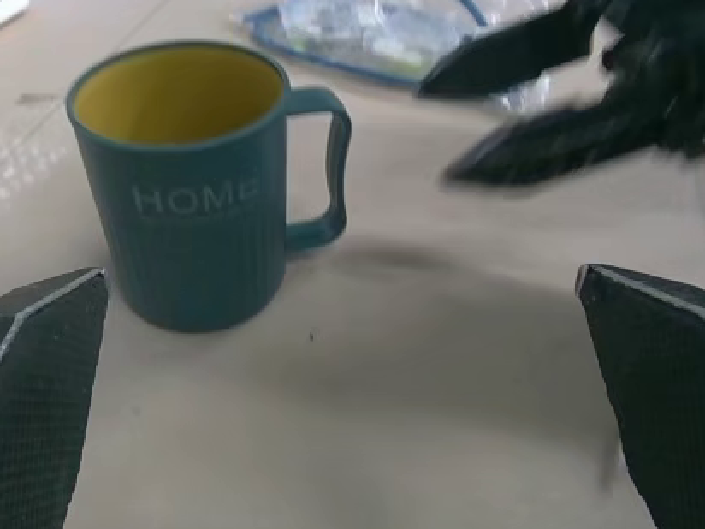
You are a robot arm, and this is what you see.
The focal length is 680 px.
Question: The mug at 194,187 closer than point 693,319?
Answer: no

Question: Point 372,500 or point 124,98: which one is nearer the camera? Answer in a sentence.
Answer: That would be point 372,500.

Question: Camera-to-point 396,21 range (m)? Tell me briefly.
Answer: Looks like 0.440 metres.

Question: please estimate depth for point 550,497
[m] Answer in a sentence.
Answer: That's 0.216 metres.

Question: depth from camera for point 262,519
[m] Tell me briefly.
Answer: 0.204 metres, roughly.

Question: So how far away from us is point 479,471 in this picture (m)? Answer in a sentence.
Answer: It's roughly 0.221 metres from the lens.

